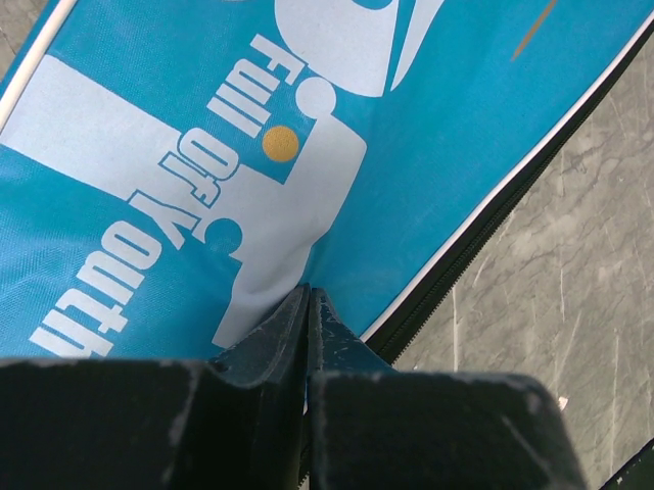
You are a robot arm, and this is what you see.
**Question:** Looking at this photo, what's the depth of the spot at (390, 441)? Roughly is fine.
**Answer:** Looks like 0.03 m.

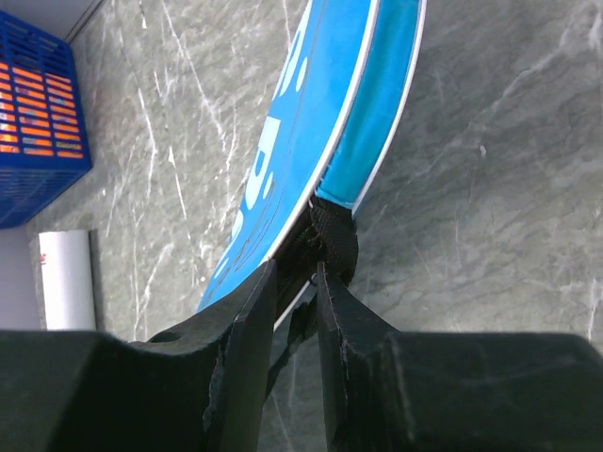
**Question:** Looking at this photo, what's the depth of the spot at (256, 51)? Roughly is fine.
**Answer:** Looks like 0.38 m.

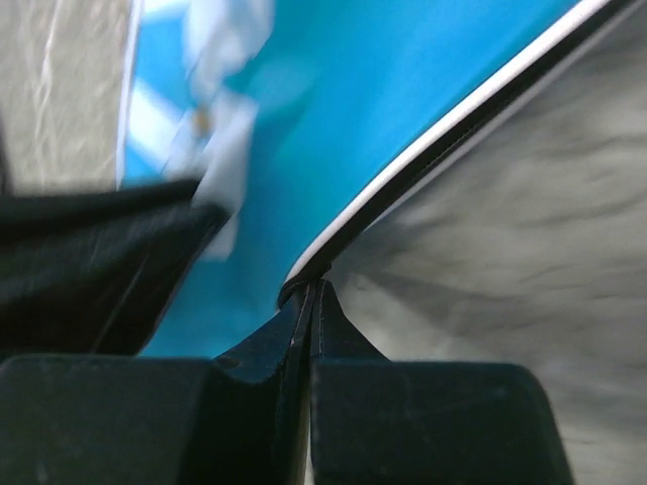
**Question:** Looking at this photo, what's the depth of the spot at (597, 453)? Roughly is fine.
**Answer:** Looks like 0.12 m.

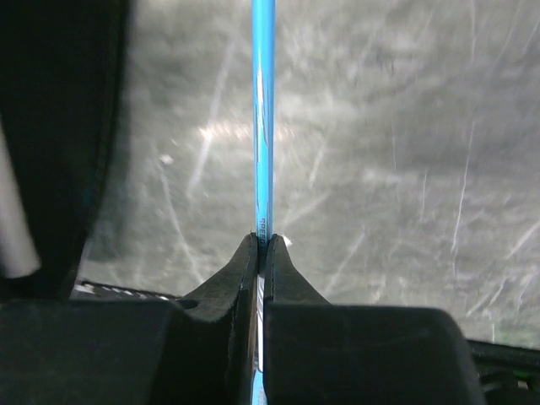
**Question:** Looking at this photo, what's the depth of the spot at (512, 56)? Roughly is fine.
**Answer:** Looks like 0.17 m.

